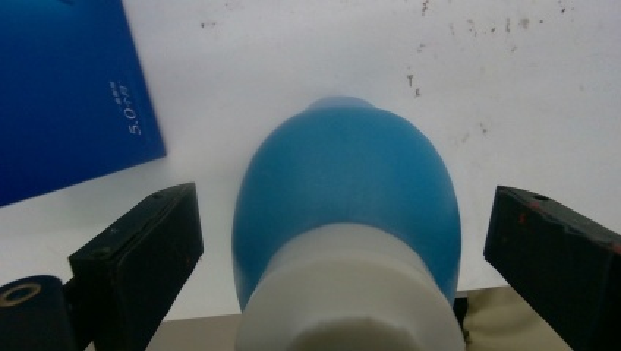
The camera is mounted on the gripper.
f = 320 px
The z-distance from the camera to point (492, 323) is 40.6 centimetres.
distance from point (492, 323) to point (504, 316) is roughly 2.2 centimetres
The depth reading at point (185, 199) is 8.9 centimetres.
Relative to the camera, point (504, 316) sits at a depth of 39.3 centimetres.
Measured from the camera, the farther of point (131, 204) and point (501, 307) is point (501, 307).
